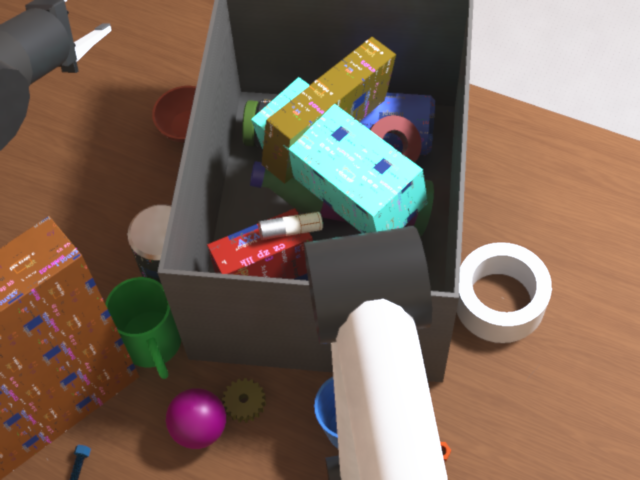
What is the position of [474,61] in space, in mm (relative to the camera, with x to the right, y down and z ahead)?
(348, -402, 2365)

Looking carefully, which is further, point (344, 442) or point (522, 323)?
point (522, 323)

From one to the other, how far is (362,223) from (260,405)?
24.0cm

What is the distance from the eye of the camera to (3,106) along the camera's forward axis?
0.908 meters

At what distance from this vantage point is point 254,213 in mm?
1333

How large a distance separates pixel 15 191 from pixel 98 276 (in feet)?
0.577

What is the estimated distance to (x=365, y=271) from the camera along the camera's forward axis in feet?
2.249

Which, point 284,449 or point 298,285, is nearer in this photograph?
point 298,285

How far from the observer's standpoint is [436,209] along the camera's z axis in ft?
4.356

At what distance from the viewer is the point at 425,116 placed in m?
1.308

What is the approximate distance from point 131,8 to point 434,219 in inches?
21.78

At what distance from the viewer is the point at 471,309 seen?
1207 millimetres

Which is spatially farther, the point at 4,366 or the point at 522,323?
the point at 522,323

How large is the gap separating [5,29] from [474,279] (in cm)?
61.2

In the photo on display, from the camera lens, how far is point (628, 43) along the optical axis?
2.376 metres

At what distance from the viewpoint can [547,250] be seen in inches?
51.06

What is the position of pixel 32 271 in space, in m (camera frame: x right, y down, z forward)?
(-0.265, 0.029, 0.966)

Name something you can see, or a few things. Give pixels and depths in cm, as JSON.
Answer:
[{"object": "mug", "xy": [141, 315], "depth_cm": 126.6}]
